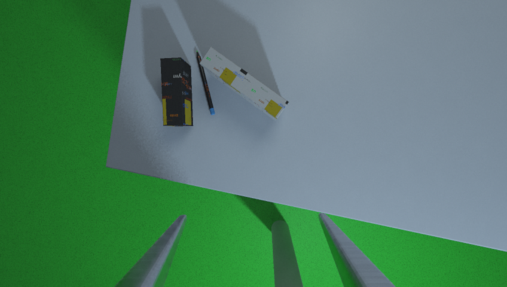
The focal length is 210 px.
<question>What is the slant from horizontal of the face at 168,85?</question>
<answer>0 deg</answer>
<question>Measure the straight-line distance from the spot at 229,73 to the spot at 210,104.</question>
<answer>70 millimeters</answer>
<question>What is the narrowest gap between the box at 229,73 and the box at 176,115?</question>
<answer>30 millimeters</answer>
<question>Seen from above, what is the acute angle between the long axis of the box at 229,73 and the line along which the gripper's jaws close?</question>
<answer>36 deg</answer>
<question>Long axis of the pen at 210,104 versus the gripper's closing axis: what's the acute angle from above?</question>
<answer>77 deg</answer>
